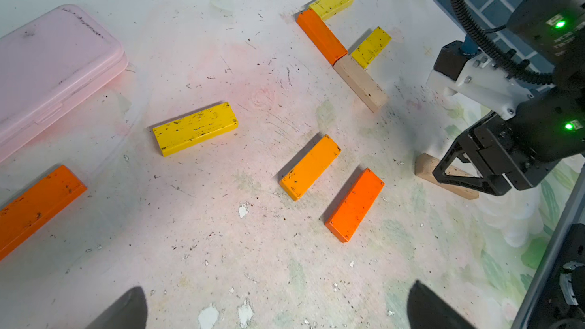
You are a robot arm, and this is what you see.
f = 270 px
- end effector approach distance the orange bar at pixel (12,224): 11.0 cm
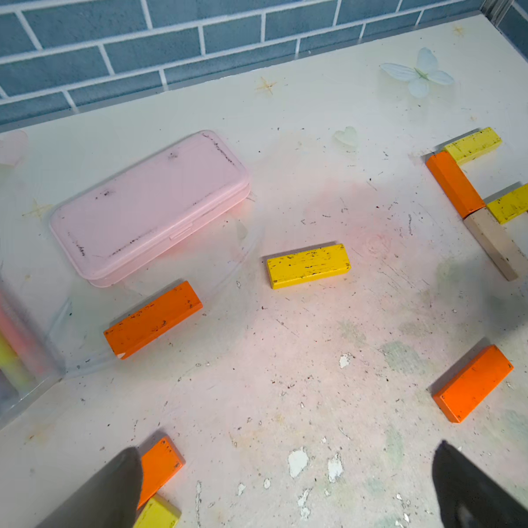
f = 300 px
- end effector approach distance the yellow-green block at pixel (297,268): 22.8 cm
